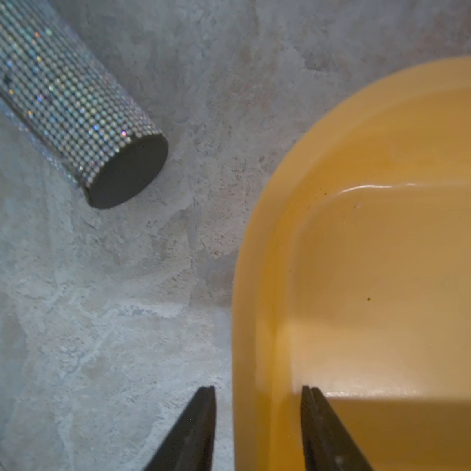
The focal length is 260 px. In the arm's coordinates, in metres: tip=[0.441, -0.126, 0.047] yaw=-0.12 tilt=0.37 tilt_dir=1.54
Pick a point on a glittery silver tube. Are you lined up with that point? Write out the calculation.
Glittery silver tube: pixel (48, 90)
Going straight down, the gripper lands at: (265, 349)
Gap right in the picture ≈ -0.068 m
Gap up in the picture ≈ 0.098 m
Picture right, in the arm's axes = (cos(yaw), sin(yaw)) = (cos(-0.12), sin(-0.12)) = (0.993, -0.120)
Picture up, in the arm's axes = (-sin(yaw), cos(yaw)) = (0.120, 0.993)
Move = gap right × picture right + gap up × picture up = -0.068 × (0.993, -0.120) + 0.098 × (0.120, 0.993) = (-0.056, 0.105) m
Target = tip + move = (0.441, -0.126) + (-0.056, 0.105) = (0.385, -0.021) m
Length of the move = √((-0.056)² + 0.105²) = 0.119 m
Lined up (within 0.02 m)? 0.119 ≥ 0.02, so no
